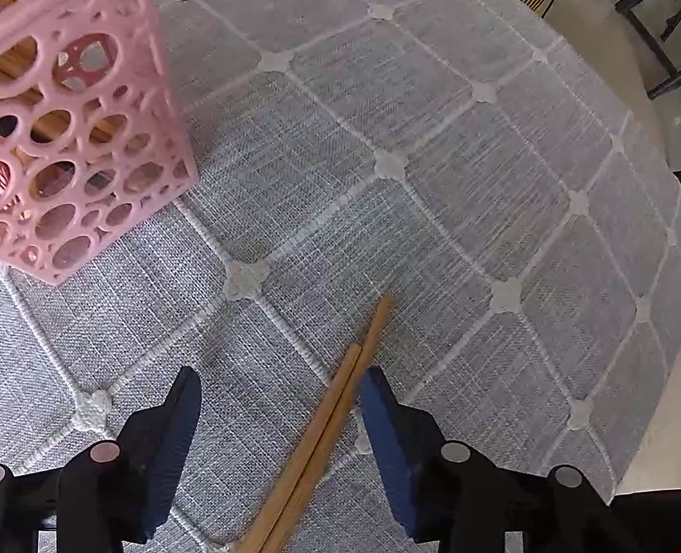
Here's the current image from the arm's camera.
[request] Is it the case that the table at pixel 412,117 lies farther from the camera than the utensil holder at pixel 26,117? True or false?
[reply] true
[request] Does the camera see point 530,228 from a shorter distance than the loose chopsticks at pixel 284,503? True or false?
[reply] false
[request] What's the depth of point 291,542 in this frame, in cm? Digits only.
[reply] 11.5
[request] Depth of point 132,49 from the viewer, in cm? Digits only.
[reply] 6.2
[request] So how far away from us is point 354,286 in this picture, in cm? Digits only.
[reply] 14.0
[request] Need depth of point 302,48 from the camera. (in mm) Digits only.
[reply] 159
